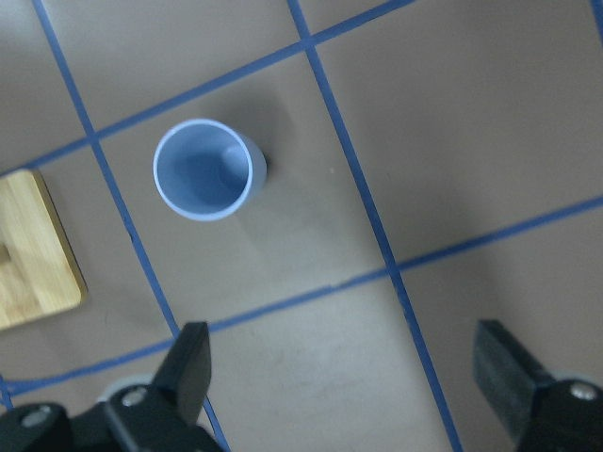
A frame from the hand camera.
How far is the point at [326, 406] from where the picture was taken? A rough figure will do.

Around 0.45m.

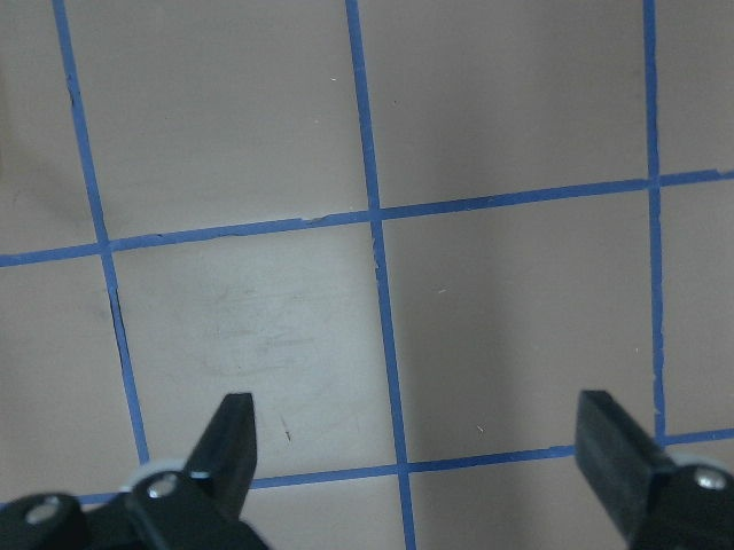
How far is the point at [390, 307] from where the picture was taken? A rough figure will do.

Around 0.46m.

